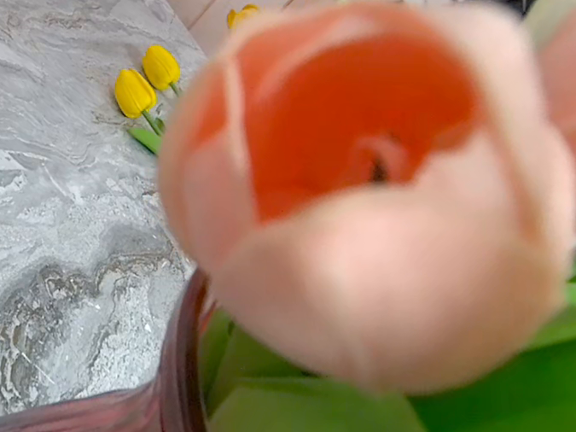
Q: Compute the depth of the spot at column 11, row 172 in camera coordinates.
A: 38.0 cm
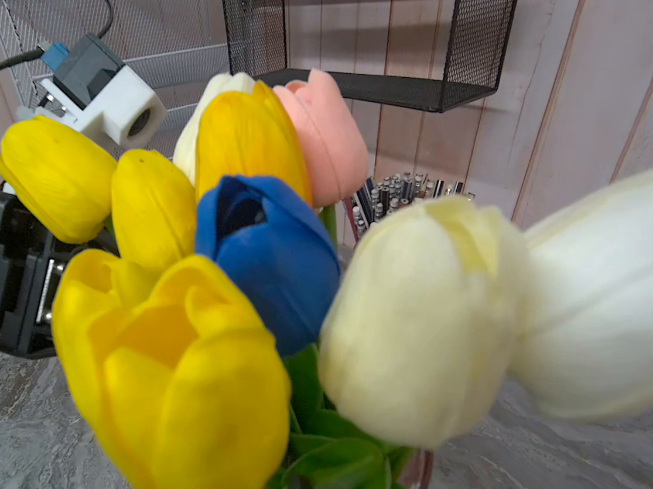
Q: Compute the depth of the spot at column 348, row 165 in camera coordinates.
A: 14.1 cm
